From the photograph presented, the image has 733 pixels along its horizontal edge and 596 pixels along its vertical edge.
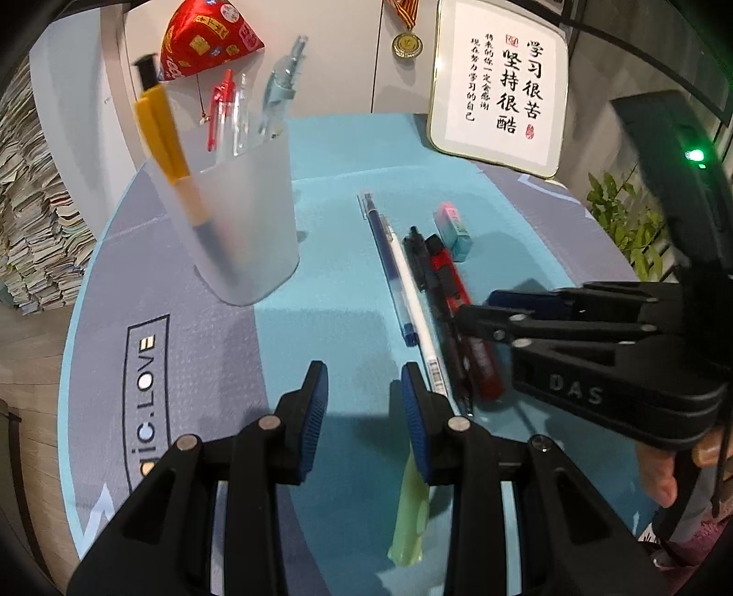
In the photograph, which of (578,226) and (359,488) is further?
(578,226)

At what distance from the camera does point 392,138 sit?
31.1 cm

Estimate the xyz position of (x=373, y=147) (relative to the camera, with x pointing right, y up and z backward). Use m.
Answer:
(0.006, 0.174, -0.290)

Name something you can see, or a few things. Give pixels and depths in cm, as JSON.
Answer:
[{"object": "pale green pen", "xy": [410, 509], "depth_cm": 10.2}, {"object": "frosted cup", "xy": [243, 220], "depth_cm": 12.1}, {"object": "yellow pen", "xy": [167, 142], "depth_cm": 7.1}, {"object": "blue pen", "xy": [390, 271], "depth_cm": 18.7}, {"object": "black pen", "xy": [438, 312], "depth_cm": 17.0}]

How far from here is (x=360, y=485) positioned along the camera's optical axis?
0.11m

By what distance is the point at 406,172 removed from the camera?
0.871ft

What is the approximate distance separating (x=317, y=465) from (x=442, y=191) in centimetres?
24.7

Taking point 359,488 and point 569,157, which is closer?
point 359,488

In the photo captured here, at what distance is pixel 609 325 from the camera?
7.6 cm

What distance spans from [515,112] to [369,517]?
0.42 metres

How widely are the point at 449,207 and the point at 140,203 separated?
315 mm

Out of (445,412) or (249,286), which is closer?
(445,412)

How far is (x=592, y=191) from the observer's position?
437 millimetres

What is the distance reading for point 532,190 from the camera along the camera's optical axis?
11.01 inches

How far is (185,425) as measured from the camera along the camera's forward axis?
11.8 centimetres

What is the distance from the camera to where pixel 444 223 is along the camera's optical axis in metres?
0.21

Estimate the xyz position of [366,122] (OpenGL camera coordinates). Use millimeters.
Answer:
(-3, 246, -336)

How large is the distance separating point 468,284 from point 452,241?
0.113 ft
